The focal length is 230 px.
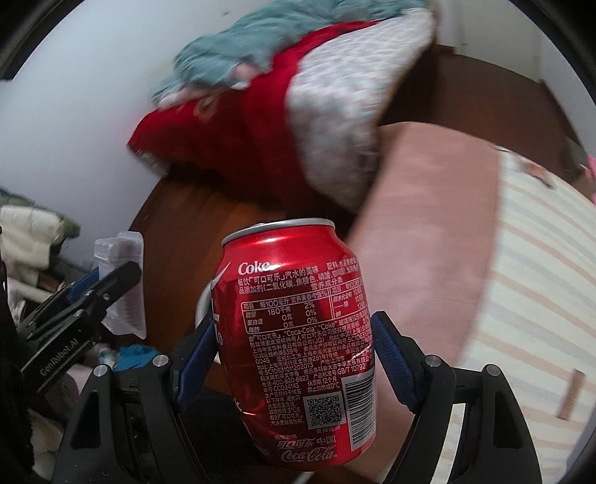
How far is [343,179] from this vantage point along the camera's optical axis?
1.835 feet

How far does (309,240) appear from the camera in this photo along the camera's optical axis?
0.088 m

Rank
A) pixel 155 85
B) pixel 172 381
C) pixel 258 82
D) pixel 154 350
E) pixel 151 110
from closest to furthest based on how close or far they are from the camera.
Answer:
pixel 172 381 < pixel 258 82 < pixel 154 350 < pixel 155 85 < pixel 151 110

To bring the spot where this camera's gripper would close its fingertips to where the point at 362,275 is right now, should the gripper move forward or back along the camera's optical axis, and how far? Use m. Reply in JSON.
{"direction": "forward", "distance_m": 0.161}

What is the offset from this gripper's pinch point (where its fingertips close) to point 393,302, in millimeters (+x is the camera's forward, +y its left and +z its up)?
(132, -119, -23)

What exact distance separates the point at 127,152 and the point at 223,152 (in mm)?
1064

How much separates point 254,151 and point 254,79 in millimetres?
237

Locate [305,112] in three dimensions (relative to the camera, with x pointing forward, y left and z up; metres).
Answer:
(0.472, -0.023, 0.335)

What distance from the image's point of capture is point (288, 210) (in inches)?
34.54

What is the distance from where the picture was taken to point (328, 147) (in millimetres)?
505

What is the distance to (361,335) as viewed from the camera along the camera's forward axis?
84 millimetres

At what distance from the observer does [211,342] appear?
91 mm

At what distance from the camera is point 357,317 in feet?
0.278

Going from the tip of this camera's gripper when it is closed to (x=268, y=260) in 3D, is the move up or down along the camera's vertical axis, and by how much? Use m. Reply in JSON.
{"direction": "up", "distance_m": 0.034}

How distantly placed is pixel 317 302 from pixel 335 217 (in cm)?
81.3

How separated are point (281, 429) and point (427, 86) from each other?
5.755 ft

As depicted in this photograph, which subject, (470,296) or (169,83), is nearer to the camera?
(470,296)

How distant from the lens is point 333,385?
0.074m

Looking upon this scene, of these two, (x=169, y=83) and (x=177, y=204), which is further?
(x=177, y=204)

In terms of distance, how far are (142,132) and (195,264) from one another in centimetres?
97.5

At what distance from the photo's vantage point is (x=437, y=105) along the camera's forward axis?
93.4cm

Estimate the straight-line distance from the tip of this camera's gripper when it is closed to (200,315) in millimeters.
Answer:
530

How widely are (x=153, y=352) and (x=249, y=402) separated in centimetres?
103.0

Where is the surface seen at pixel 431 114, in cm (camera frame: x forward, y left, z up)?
(92.0, -73.3, 75.4)

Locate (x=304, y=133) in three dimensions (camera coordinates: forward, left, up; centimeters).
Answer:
(52.7, -2.1, 30.6)

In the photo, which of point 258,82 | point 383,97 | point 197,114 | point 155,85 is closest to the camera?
point 383,97

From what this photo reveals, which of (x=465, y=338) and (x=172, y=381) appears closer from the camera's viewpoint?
(x=172, y=381)
